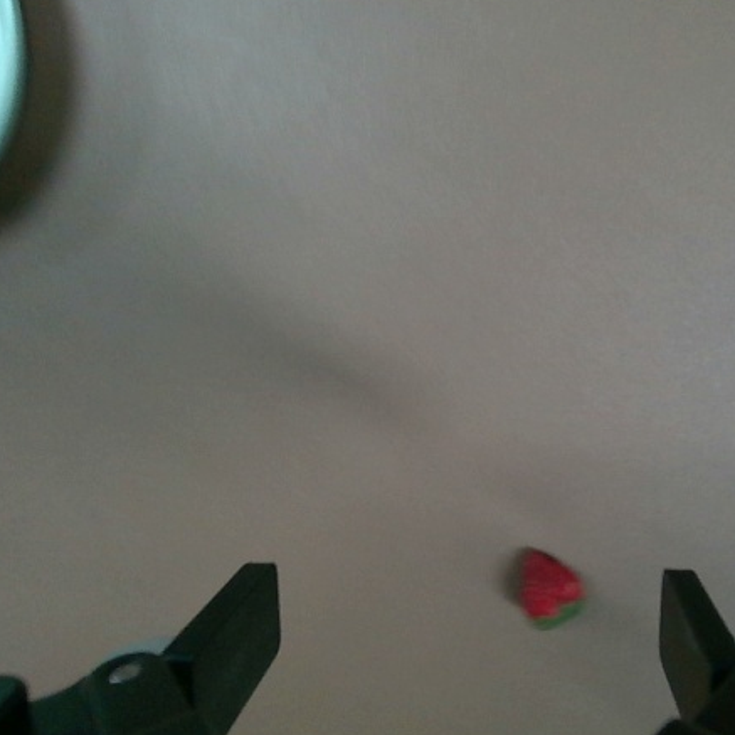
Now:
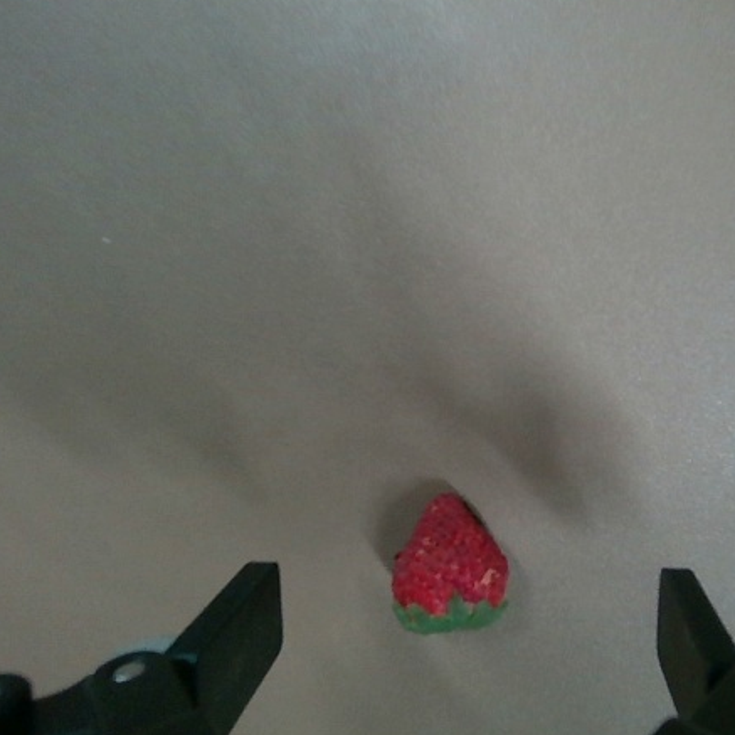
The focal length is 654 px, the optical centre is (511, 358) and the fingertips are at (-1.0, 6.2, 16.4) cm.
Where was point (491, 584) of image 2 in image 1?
[572, 591]
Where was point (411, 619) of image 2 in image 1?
[540, 624]
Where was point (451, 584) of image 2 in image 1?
[551, 596]
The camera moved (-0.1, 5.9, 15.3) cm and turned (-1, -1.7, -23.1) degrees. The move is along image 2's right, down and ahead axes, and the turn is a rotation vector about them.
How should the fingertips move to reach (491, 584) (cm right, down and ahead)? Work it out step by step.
Match in image 1: (572, 591)
Lens distortion: small, but the point shifts too little to triangulate reliably
Depth by eye ≈ 17.5 cm
Right of the camera = (x - centre x) × depth / focal length = (491 - 511) × 17.5 / 654 = -0.5 cm
Down from the camera = (y - centre y) × depth / focal length = (584 - 358) × 17.5 / 654 = 6.0 cm
From the fingertips = (right, down, depth) - fingertips = (-0.5, 6.0, 17.5) - (-1.0, 6.2, 16.4) = (0.5, -0.2, 1.1) cm
If I closed now, would that point be between the fingertips? maybe
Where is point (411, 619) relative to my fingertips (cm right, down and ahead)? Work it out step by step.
Match in image 1: (540, 624)
Lens distortion: small
With the camera's turn undone = (540, 624) rotated by (1, 1.7, 23.1) degrees = (455, 605)
Shift in x = 455 - 411 = 44 px
Pixels from centre = 455 - 511 = -56 px
Depth = (focal length × move right - pixels from centre × move ahead) / shift = (654 × (-0.1) - (-56) × 15.3) / 44 = (-65.4 - (-856.8)) / 44 = 791.4 / 44 = 18.0 cm
Right of the camera = (x - centre x) × depth / focal length = (411 - 511) × 18.0 / 654 = -2.8 cm
Down from the camera = (y - centre y) × depth / focal length = (619 - 358) × 18.0 / 654 = 7.2 cm
From the fingertips = (right, down, depth) - fingertips = (-2.8, 7.2, 18.0) - (-1.0, 6.2, 16.4) = (-1.8, 1.0, 1.6) cm
If I closed now, would that point be between the fingertips? maybe
